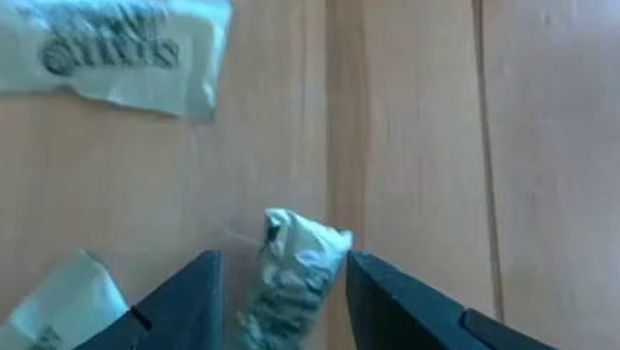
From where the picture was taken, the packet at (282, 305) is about 9.9 centimetres away.
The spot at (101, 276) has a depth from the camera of 10.0 centimetres.
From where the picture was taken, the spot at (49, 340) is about 9.3 centimetres away.
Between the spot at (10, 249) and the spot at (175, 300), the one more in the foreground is the spot at (175, 300).
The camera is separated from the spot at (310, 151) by 12.2 centimetres.
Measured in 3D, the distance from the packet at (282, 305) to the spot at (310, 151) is 4.1 centimetres.
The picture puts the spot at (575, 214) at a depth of 13.5 centimetres.
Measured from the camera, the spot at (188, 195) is 11.3 centimetres away.
